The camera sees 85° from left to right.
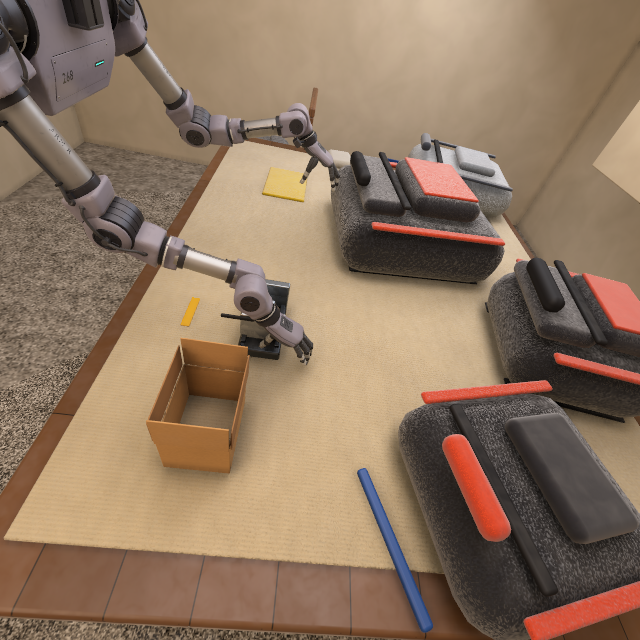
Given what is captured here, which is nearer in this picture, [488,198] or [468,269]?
[468,269]

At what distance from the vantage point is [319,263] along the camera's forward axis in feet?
4.379

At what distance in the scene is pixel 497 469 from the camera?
0.711 metres

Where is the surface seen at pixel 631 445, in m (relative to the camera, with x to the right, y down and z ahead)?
(0.900, 0.363, 1.009)

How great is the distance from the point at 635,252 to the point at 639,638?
8.132 feet

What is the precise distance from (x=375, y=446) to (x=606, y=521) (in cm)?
44.9

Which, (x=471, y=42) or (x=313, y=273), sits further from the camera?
(x=471, y=42)

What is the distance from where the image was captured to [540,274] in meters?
1.015

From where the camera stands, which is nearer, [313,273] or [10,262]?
[313,273]

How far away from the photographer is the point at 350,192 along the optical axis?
1366 millimetres

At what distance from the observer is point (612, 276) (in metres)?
2.489

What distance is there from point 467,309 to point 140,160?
10.430ft

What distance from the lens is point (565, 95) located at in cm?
282.0

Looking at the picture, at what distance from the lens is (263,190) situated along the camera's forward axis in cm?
162.7

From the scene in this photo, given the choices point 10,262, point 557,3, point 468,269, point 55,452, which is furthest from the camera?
point 557,3

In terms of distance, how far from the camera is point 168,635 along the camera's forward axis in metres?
1.101

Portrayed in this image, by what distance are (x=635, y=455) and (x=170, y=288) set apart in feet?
4.763

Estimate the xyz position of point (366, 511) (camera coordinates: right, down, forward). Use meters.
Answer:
(0.101, 0.414, 0.755)

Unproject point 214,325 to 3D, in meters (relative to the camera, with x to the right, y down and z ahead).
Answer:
(-0.312, 0.016, 1.032)

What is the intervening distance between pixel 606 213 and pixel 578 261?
38.5 cm

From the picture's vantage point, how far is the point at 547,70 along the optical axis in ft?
8.880

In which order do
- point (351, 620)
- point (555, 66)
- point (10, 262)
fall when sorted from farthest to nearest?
point (555, 66)
point (10, 262)
point (351, 620)

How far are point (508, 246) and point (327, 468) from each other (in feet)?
4.798
